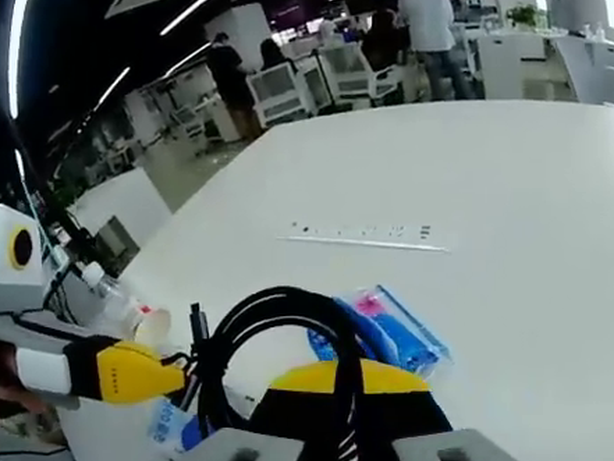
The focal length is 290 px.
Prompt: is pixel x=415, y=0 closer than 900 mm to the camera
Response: No.

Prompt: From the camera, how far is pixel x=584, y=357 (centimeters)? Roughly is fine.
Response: The depth is 17 cm.

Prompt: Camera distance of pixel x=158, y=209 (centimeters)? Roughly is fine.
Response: 203 cm, roughly.

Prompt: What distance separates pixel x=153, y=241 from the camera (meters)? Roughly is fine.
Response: I'd estimate 0.74 m.

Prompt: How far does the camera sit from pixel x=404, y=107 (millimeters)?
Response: 808 mm from the camera.

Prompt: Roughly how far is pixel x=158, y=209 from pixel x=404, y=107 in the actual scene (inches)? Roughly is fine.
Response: Just about 74 in.

